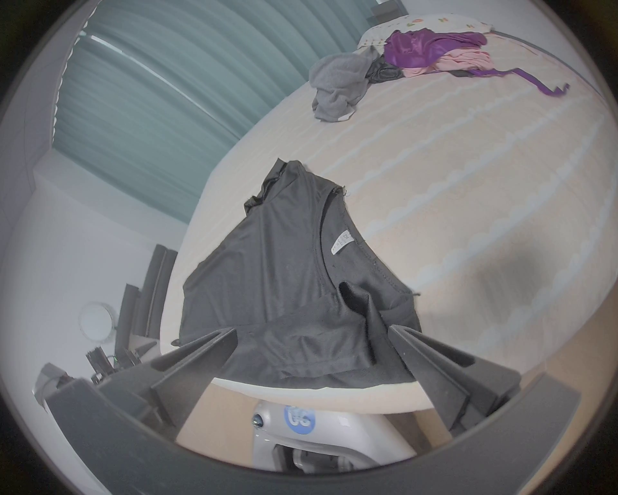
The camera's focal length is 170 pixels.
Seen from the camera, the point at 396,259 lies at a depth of 16.2 centimeters.
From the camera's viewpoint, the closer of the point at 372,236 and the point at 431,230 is the point at 431,230.
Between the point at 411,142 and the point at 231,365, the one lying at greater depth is the point at 231,365.
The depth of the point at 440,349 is 5.4 centimeters.
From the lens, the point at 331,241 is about 21.8 centimeters away.
